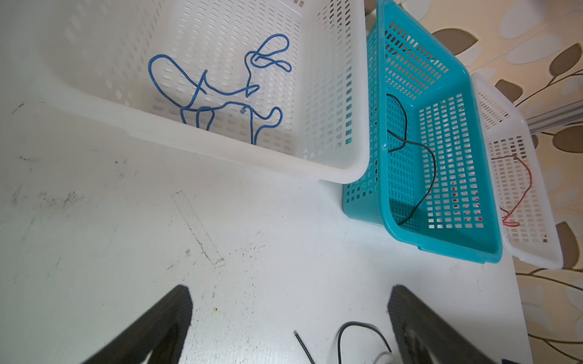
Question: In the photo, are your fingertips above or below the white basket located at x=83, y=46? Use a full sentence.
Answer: The fingertips appear below the white basket located at x=83, y=46 in the photo.

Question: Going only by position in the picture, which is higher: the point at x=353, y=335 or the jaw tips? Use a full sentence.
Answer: The jaw tips are higher in the picture.

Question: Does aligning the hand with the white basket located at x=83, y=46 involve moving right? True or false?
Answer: false

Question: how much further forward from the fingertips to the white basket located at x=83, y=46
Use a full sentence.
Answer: The approach-axis offset between the TCP and the white basket located at x=83, y=46 is 10.6 centimeters.

